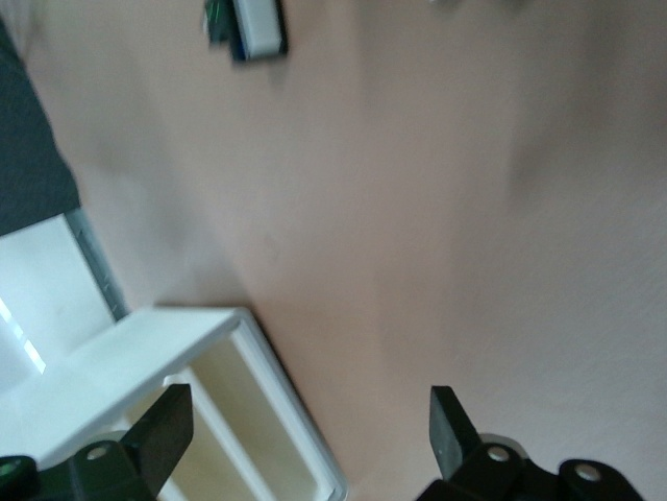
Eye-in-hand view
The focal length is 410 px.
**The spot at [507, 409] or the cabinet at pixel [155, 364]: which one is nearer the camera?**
The spot at [507, 409]

